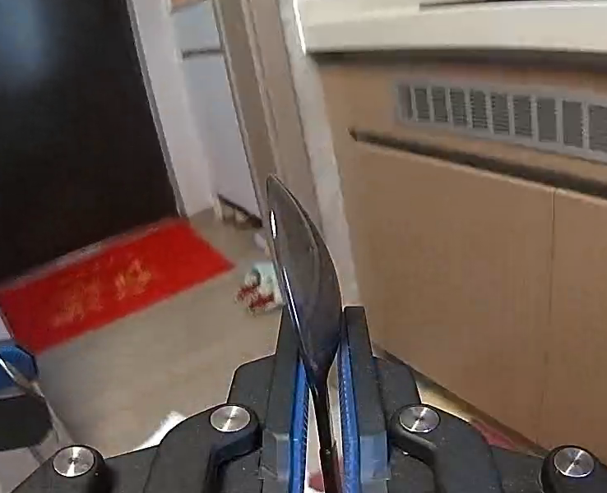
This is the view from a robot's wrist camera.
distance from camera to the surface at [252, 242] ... 206 cm
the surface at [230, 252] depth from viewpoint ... 202 cm
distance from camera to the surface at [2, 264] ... 208 cm
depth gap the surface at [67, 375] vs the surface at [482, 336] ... 62 cm
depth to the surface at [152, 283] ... 191 cm
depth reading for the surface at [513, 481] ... 7 cm
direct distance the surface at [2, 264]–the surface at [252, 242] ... 121 cm
